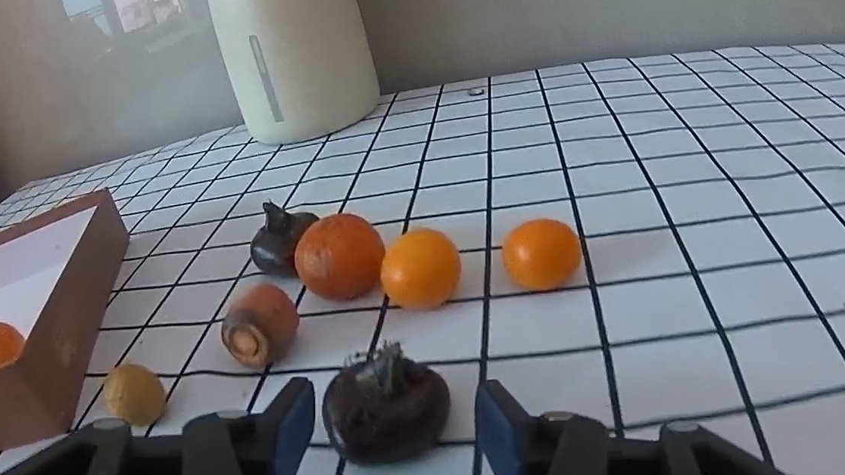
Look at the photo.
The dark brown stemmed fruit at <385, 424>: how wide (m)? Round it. Around 0.04 m across.
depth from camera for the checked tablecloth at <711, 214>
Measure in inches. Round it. It's roughly 10 in from the lens.
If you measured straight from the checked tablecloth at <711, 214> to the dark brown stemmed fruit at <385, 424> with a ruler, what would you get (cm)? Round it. Estimated: 20 cm.
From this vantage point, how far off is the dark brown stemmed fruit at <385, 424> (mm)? The depth is 175 mm.
